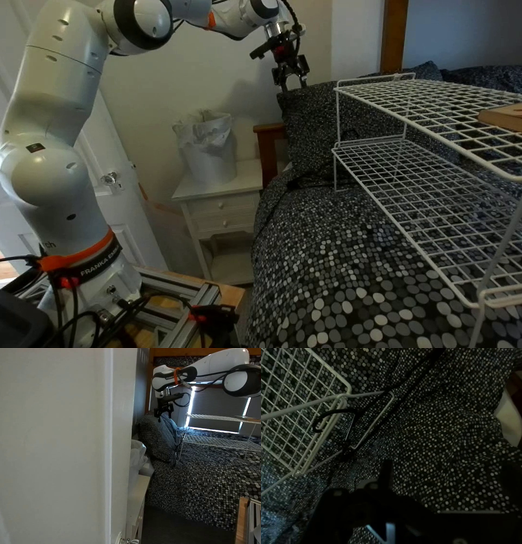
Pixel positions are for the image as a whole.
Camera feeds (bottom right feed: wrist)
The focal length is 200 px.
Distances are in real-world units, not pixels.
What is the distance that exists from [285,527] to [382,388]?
64.6 centimetres

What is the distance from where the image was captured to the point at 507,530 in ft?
0.266

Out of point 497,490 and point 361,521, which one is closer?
point 361,521

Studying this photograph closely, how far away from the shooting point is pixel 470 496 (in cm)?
28.0

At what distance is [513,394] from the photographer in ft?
1.952

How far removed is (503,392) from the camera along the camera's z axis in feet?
1.398

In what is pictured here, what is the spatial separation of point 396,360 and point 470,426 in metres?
0.236

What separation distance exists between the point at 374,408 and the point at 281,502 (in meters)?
0.504

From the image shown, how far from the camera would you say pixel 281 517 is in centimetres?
77.1

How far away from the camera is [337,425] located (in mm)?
581

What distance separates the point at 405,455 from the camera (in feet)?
1.262

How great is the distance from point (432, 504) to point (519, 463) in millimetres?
142

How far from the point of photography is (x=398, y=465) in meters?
0.385

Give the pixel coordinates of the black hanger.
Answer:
(358, 412)

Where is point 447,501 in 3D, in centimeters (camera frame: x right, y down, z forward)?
(8.4, 8.3, 29.4)

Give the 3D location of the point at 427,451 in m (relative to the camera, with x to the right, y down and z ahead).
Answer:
(0.066, 0.010, 0.361)

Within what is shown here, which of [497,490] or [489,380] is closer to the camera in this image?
[497,490]

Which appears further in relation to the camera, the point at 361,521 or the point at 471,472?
the point at 471,472
